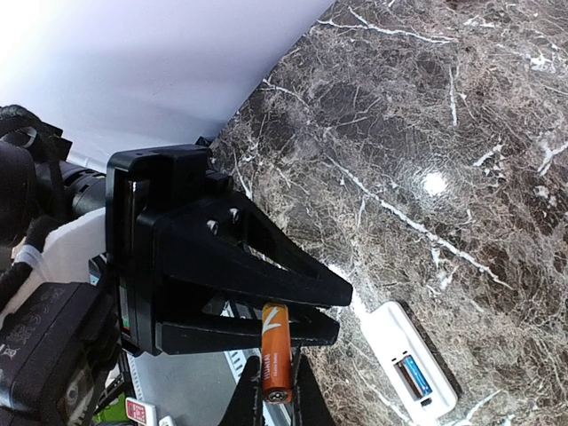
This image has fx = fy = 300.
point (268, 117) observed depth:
0.514 m
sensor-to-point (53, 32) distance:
0.365 m
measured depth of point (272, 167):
0.474 m
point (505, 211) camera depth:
0.239 m
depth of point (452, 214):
0.277 m
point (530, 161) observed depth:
0.228 m
